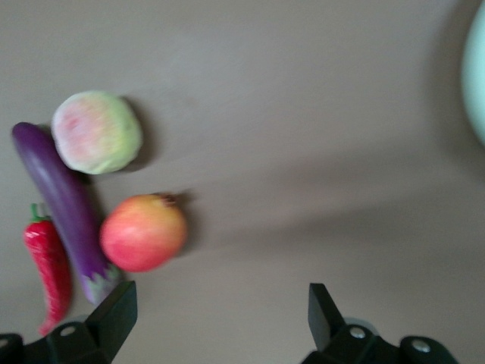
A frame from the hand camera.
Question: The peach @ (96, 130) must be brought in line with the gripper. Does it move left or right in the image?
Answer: right

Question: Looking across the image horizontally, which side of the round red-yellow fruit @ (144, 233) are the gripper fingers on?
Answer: right

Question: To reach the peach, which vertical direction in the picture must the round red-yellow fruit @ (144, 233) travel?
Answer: up

